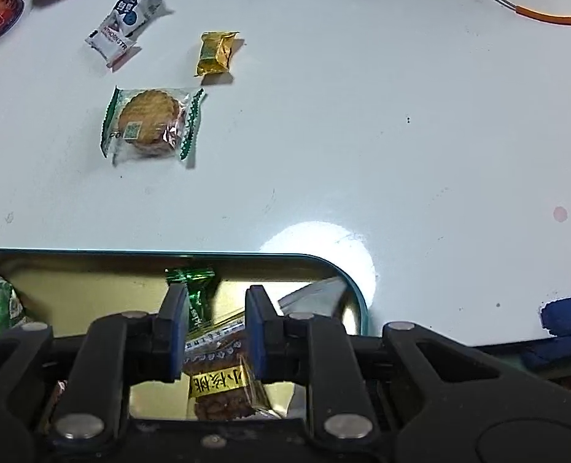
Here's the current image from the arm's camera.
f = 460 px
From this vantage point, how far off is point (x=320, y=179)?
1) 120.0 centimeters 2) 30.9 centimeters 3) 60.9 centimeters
2
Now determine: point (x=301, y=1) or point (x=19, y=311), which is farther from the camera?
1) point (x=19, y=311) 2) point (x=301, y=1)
2
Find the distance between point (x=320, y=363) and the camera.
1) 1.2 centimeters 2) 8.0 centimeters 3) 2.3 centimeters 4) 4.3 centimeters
2
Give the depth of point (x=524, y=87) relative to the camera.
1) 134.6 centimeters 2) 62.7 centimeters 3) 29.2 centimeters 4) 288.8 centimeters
3
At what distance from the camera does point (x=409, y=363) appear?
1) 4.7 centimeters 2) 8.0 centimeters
2
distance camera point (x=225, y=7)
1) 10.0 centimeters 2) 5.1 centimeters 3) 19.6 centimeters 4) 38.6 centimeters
4
